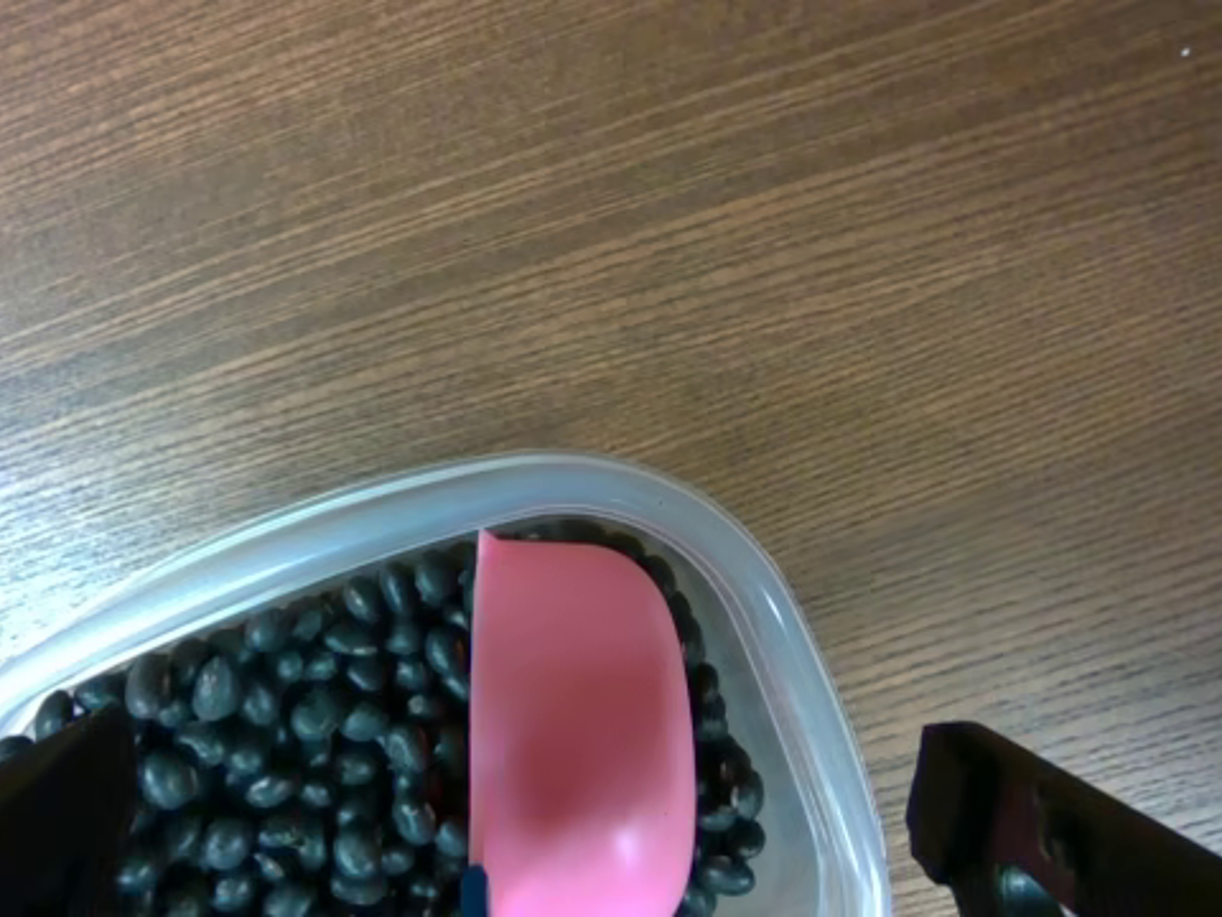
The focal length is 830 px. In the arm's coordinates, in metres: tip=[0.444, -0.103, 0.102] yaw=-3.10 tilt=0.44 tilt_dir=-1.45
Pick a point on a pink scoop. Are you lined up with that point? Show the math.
Pink scoop: pixel (581, 714)
Where the gripper would land: (545, 676)
Error right in the picture ~ 0.006 m
Error up in the picture ~ -0.005 m
Picture right, in the arm's axes = (cos(yaw), sin(yaw)) = (cos(-3.10), sin(-3.10)) = (-0.999, -0.042)
Picture up, in the arm's axes = (-sin(yaw), cos(yaw)) = (0.042, -0.999)
Move = error right * picture right + error up * picture up = 0.006 * (-0.999, -0.042) + (-0.005) * (0.042, -0.999) = (-0.006, 0.005) m
Goal = tip + move = (0.444, -0.103) + (-0.006, 0.005) = (0.438, -0.098) m
Distance to move = sqrt((-0.006)**2 + 0.005**2) = 0.008 m
Lined up (within 0.02 m)? 0.008 < 0.02, so yes
